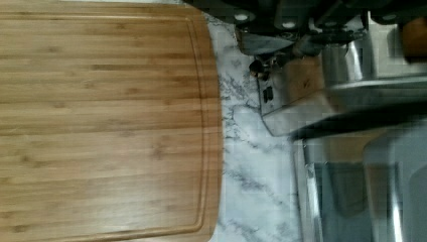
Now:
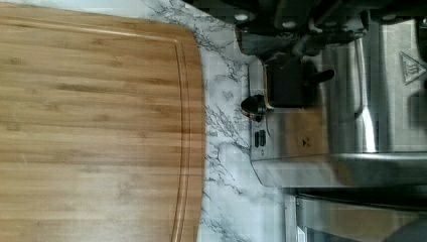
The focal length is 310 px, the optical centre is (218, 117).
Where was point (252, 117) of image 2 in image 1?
[259, 76]
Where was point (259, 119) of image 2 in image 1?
[265, 78]
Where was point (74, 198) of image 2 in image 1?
[116, 158]
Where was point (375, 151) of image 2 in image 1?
[361, 79]
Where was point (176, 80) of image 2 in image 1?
[191, 53]
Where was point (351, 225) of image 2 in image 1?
[350, 149]
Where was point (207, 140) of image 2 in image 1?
[222, 104]
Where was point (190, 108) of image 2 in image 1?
[205, 76]
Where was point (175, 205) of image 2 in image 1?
[201, 158]
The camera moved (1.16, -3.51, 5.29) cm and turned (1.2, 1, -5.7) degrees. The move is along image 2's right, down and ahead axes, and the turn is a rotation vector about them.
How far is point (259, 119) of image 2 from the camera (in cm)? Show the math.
Match in image 1: (265, 78)
Lens distortion: small
With the camera's turn undone = (265, 78) rotated by (-1.2, -1, 5.7) degrees = (263, 89)
Shift in y = 89 - 119 = -30 px
Pixels from centre = 89 - 117 = -28 px
Depth = (focal length * move down - pixels from centre * move ahead) / shift = (310 * (-3.51) - (-28) * 5.29) / (-30) = (-1088.1 - (-148.12)) / (-30) = -939.98 / (-30) = 31.3 cm
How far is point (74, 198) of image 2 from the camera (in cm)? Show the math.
Match in image 1: (116, 158)
Lens distortion: small
With the camera's turn undone = (116, 158) rotated by (-1.2, -1, 5.7) degrees = (106, 154)
Shift in y = 154 - 198 = -44 px
Pixels from centre = 154 - 117 = 37 px
Depth = (focal length * move down - pixels from centre * move ahead) / shift = (310 * (-3.51) - 37 * 5.29) / (-44) = (-1088.1 - 195.73) / (-44) = -1283.83 / (-44) = 29.2 cm
